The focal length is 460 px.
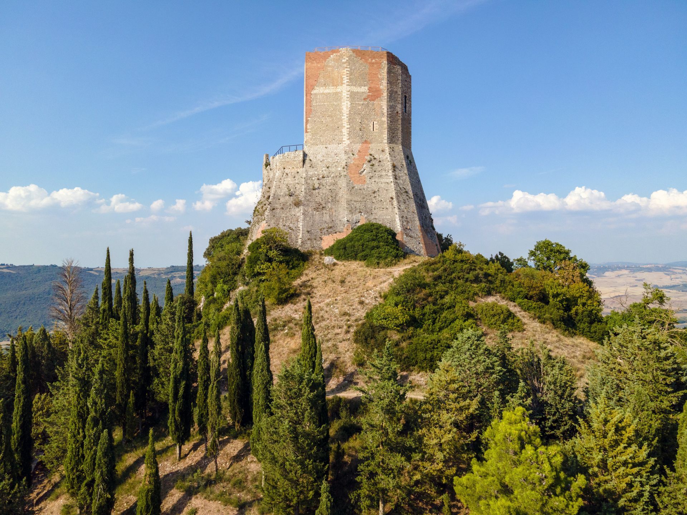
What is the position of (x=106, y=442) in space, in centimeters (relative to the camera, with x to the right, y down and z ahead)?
(-968, 757, 1869)

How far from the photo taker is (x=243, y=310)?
81.6ft

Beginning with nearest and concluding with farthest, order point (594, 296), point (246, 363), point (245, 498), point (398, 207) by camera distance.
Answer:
point (245, 498), point (246, 363), point (594, 296), point (398, 207)

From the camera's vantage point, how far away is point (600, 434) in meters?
15.6

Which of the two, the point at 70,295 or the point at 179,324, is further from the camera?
the point at 70,295

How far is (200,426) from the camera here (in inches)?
832

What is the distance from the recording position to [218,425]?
66.7 ft

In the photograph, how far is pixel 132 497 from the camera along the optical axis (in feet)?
65.9

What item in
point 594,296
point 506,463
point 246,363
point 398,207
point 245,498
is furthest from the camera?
point 398,207

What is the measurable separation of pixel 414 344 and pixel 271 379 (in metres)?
8.89

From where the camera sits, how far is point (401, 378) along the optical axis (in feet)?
80.1

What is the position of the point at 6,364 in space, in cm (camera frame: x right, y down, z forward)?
(-2035, 649, 2761)

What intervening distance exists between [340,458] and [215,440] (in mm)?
5505

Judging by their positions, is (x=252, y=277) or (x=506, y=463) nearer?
(x=506, y=463)

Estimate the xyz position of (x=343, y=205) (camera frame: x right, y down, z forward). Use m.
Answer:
(0.01, -4.18, 36.72)

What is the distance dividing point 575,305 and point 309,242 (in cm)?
1919

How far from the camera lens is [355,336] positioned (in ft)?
89.4

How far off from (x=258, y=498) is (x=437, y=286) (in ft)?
53.2

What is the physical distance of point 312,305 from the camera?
30.6 meters

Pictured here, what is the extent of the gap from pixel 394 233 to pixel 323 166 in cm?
831

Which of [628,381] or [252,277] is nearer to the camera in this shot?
[628,381]

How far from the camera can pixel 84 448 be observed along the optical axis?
19.2m

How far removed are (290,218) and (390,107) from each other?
12484 mm
